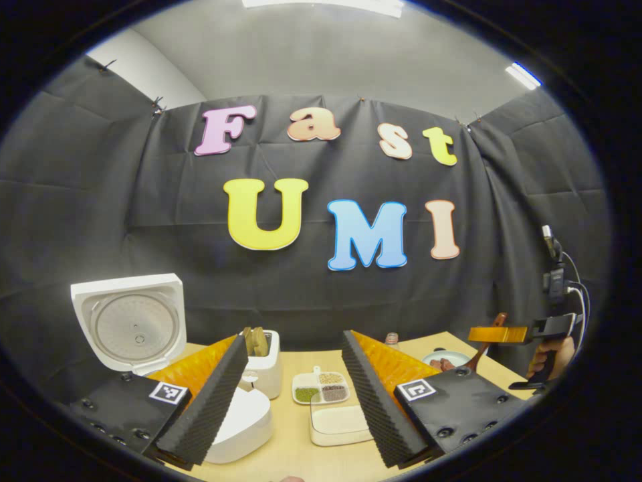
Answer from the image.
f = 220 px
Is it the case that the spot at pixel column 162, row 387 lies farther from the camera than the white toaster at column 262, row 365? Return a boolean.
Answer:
false
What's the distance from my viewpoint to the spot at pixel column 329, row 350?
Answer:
86.1 centimetres
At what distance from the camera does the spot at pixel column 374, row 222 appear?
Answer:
89.4 centimetres
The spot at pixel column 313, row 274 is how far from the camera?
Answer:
86.5 centimetres
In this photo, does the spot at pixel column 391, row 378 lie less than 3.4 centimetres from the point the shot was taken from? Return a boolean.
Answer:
false
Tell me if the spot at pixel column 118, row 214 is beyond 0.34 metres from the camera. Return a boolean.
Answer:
true
